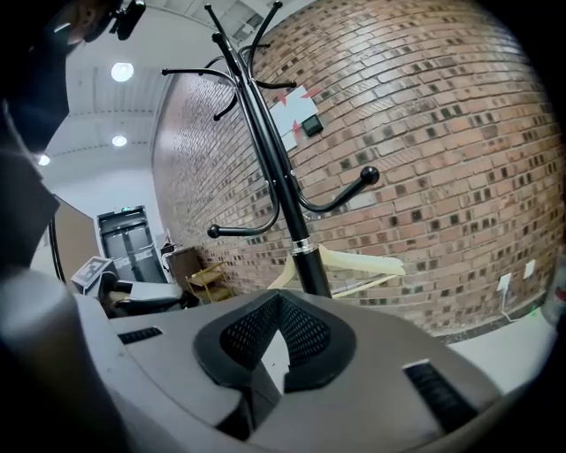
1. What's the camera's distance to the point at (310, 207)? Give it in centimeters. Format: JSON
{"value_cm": 20.7}
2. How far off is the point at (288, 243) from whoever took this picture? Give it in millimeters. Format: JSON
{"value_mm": 858}
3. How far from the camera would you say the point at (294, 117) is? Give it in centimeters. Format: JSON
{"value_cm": 61.6}
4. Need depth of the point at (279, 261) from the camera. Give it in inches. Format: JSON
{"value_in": 37.3}
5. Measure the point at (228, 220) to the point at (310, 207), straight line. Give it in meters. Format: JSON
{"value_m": 1.132}
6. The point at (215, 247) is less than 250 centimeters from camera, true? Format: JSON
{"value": true}
